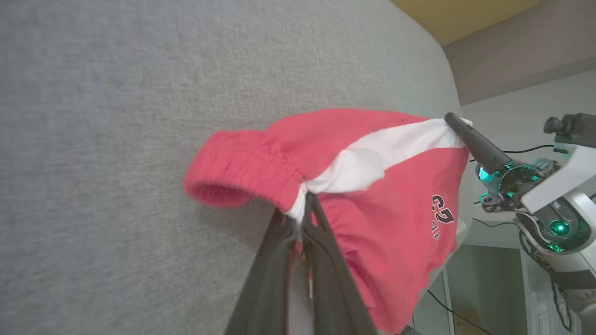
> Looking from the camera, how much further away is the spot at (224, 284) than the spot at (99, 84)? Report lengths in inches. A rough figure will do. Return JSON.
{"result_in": 1}
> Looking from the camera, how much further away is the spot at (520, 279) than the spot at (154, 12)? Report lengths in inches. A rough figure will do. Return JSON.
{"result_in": 25}
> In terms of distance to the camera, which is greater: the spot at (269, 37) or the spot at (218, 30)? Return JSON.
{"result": "spot at (269, 37)"}
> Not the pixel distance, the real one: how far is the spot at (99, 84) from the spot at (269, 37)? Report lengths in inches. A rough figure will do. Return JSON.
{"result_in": 4}
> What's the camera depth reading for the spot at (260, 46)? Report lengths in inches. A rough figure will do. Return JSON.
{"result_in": 6}
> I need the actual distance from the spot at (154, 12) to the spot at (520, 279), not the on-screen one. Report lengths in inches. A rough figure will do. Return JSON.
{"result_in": 45}
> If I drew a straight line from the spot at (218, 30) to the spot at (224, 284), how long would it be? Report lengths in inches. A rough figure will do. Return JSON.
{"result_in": 6}
